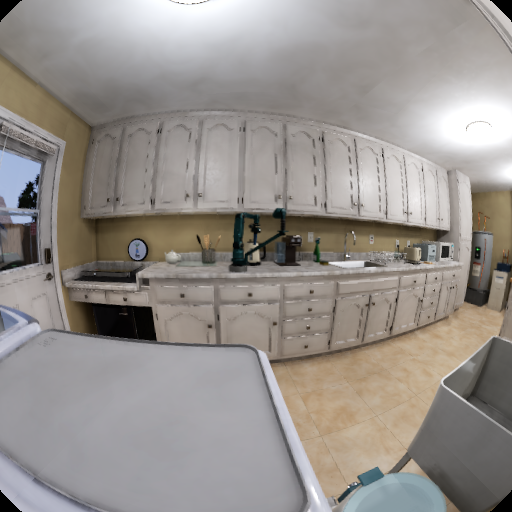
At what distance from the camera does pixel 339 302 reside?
1771 millimetres

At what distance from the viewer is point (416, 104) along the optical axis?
109.1cm

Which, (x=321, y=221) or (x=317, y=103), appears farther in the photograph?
(x=321, y=221)

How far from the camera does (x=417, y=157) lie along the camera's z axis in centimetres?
210.8

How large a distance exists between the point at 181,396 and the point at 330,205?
2028mm

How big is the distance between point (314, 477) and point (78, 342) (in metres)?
0.575

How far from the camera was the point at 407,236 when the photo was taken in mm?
2554

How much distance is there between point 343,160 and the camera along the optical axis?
1.938 meters

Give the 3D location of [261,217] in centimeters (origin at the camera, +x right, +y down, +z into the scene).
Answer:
(5.8, -40.9, 219.3)

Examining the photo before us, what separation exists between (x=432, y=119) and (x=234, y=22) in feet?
6.323

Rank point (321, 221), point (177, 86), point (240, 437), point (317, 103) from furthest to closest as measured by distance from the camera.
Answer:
point (321, 221)
point (317, 103)
point (177, 86)
point (240, 437)

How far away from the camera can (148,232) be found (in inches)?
79.63

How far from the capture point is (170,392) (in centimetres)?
28.7

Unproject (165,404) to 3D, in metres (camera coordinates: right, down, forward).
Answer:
(-0.146, 0.239, 0.255)

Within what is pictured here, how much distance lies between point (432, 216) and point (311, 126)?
2176 mm

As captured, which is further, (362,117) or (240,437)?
(362,117)

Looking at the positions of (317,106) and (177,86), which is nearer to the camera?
(177,86)

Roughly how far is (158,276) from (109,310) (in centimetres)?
66.0

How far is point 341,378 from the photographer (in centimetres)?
152.9

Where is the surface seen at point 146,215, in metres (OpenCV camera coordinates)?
(-1.164, -0.430, 1.987)

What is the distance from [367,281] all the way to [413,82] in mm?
1816

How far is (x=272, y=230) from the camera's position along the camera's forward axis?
2228mm

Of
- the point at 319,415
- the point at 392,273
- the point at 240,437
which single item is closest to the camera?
the point at 240,437
